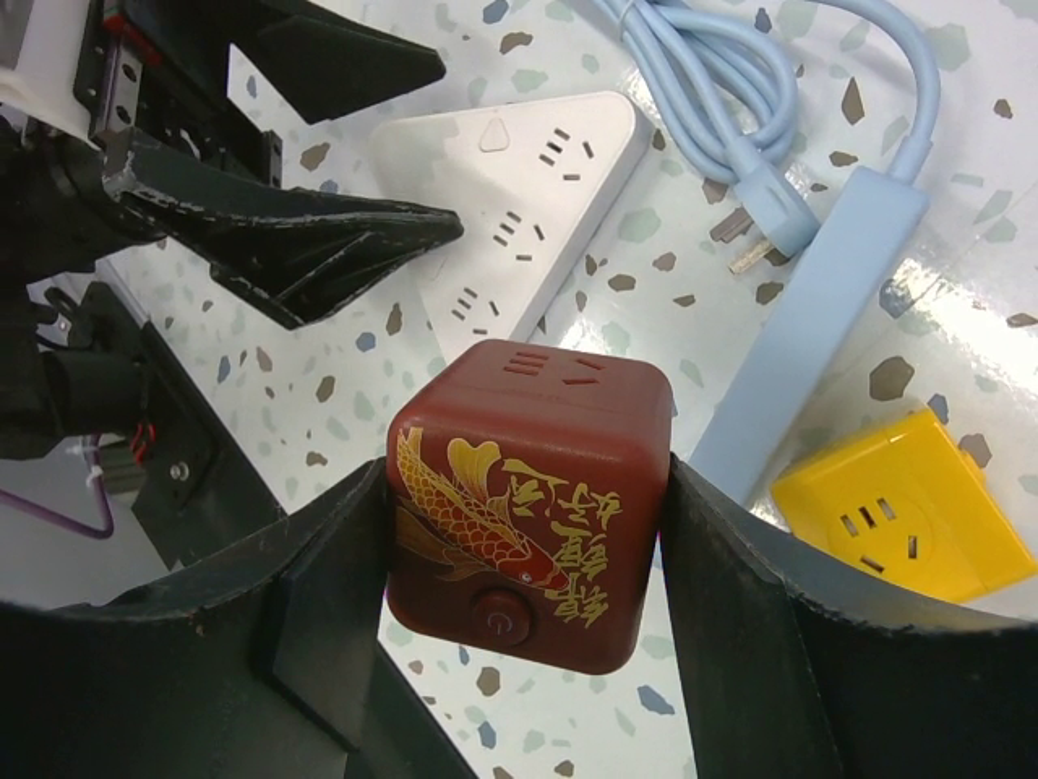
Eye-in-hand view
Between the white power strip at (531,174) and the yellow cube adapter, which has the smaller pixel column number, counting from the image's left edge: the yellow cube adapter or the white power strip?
The white power strip.

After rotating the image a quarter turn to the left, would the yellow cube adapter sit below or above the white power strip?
Above.

